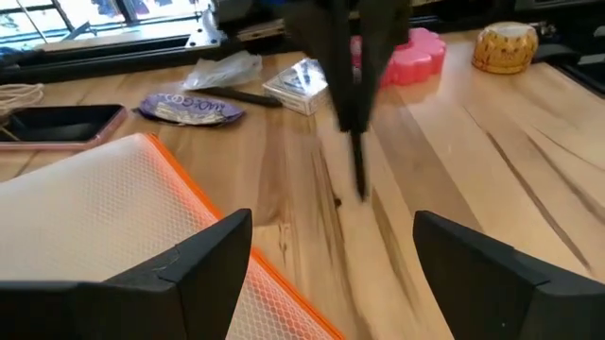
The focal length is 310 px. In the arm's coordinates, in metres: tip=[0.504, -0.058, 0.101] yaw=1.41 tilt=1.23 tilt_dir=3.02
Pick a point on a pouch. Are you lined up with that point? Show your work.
Pouch: at (104, 217)
Going straight down, the gripper lands at: (342, 337)
Error right in the image ≈ -0.175 m
Error up in the image ≈ 0.085 m
Image right, in the arm's axes = (cos(yaw), sin(yaw)) = (cos(1.41), sin(1.41)) = (0.160, 0.987)
Image up, in the arm's axes = (-sin(yaw), cos(yaw)) = (-0.987, 0.160)
Move = error right × image right + error up × image up = -0.175 × (0.160, 0.987) + 0.085 × (-0.987, 0.160) = (-0.112, -0.159) m
New position = tip + move = (0.504, -0.058) + (-0.112, -0.159) = (0.392, -0.217) m
Length of the move = √((-0.112)² + (-0.159)²) = 0.194 m
Lined up (within 0.02 m)? 0.194 ≥ 0.02, so no
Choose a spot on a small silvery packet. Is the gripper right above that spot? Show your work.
Small silvery packet: at (302, 84)
Going straight down, the gripper lands at: (342, 337)
Error right in the image ≈ -0.020 m
Error up in the image ≈ 0.251 m
Image right, in the arm's axes = (cos(yaw), sin(yaw)) = (cos(1.41), sin(1.41)) = (0.160, 0.987)
Image up, in the arm's axes = (-sin(yaw), cos(yaw)) = (-0.987, 0.160)
Move = error right × image right + error up × image up = -0.020 × (0.160, 0.987) + 0.251 × (-0.987, 0.160) = (-0.251, 0.020) m
New position = tip + move = (0.504, -0.058) + (-0.251, 0.020) = (0.253, -0.038) m
Length of the move = √((-0.251)² + 0.020²) = 0.252 m
Lined up (within 0.02 m)? 0.252 ≥ 0.02, so no
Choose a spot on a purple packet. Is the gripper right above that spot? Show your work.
Purple packet: at (184, 107)
Going straight down, the gripper lands at: (342, 337)
Error right in the image ≈ -0.153 m
Error up in the image ≈ 0.238 m
Image right, in the arm's axes = (cos(yaw), sin(yaw)) = (cos(1.41), sin(1.41)) = (0.160, 0.987)
Image up, in the arm's axes = (-sin(yaw), cos(yaw)) = (-0.987, 0.160)
Move = error right × image right + error up × image up = -0.153 × (0.160, 0.987) + 0.238 × (-0.987, 0.160) = (-0.259, -0.113) m
New position = tip + move = (0.504, -0.058) + (-0.259, -0.113) = (0.245, -0.171) m
Length of the move = √((-0.259)² + (-0.113)²) = 0.283 m
Lined up (within 0.02 m)? 0.283 ≥ 0.02, so no
